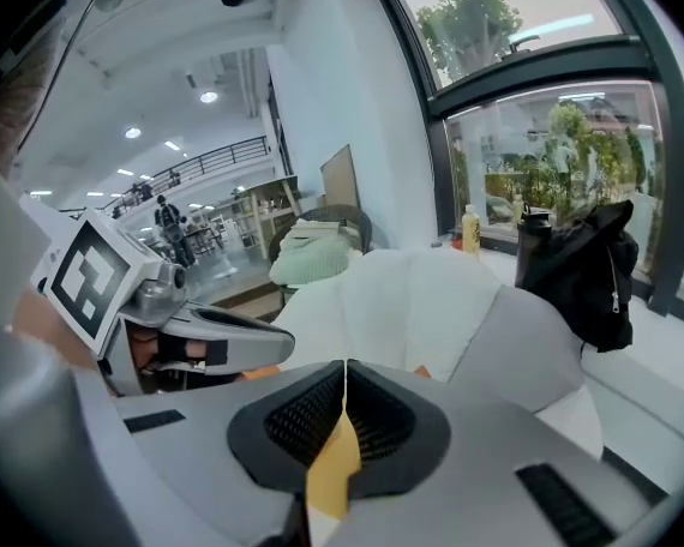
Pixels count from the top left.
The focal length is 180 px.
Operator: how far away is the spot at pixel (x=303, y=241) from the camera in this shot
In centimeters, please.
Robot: 82.2 centimeters
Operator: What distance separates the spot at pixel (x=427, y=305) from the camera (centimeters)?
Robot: 43.5 centimeters
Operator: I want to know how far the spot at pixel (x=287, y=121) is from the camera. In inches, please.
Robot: 79.2 inches
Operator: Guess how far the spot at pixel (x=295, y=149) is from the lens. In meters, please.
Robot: 2.086 meters
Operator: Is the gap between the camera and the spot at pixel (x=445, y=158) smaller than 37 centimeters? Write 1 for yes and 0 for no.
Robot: 0
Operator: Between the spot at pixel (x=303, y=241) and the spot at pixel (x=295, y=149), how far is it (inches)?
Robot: 79.3 inches
